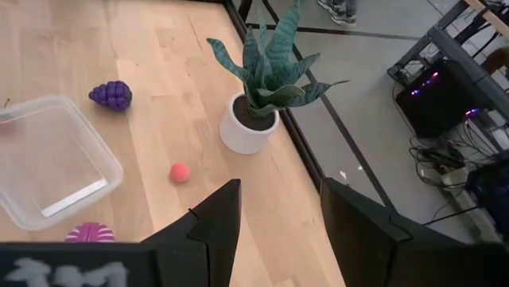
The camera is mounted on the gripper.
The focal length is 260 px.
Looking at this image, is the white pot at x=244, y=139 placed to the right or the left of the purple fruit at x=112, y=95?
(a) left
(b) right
(b)

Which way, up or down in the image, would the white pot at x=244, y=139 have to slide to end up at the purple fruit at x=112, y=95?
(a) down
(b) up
(b)

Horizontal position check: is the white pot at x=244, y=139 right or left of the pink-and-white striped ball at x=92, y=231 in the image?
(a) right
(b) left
(a)

